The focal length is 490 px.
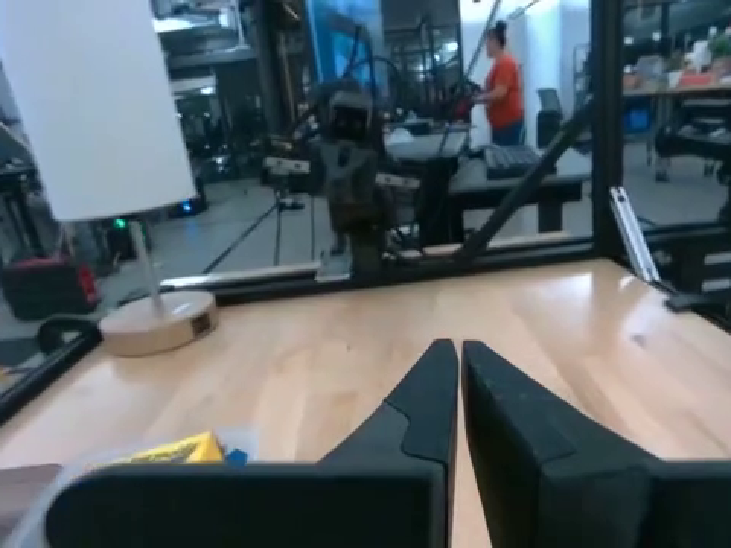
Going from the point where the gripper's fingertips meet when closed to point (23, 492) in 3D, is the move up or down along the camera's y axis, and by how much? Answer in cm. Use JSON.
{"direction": "down", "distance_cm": 13.5}

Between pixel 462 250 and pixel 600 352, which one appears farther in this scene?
pixel 462 250

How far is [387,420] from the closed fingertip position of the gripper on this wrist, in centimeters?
4.3

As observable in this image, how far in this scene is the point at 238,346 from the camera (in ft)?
1.987

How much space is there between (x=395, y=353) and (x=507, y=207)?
0.304m

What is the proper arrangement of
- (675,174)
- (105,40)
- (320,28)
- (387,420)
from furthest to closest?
(675,174)
(320,28)
(105,40)
(387,420)

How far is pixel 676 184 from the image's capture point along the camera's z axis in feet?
14.719

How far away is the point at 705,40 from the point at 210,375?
4957mm

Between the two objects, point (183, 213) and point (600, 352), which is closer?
point (600, 352)

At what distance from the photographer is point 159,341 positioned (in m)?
0.619

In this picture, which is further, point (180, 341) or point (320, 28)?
point (320, 28)

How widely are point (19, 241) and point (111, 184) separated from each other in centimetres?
403.1

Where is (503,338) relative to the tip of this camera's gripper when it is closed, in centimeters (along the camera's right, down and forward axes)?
(12.9, 5.0, 41.5)

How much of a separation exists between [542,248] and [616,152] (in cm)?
17.2

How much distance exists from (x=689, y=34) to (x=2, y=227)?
583.2cm

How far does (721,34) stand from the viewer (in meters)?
3.761

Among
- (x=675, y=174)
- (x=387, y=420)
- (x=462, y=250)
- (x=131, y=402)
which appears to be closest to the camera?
(x=387, y=420)

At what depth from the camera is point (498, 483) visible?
0.248 ft

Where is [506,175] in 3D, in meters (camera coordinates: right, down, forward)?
(0.324, -0.225, 1.106)

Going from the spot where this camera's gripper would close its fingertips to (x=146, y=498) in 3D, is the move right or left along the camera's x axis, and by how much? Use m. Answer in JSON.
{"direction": "left", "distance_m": 0.037}

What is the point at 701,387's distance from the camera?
38.3 centimetres

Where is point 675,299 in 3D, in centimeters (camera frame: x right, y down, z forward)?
(35.8, 2.9, 53.4)

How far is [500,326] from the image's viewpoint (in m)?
0.553

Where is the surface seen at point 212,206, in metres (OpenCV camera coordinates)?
(-1.595, -0.712, 5.385)

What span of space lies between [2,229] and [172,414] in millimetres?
4299

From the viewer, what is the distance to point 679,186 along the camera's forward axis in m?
4.394

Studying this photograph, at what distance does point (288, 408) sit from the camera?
458mm
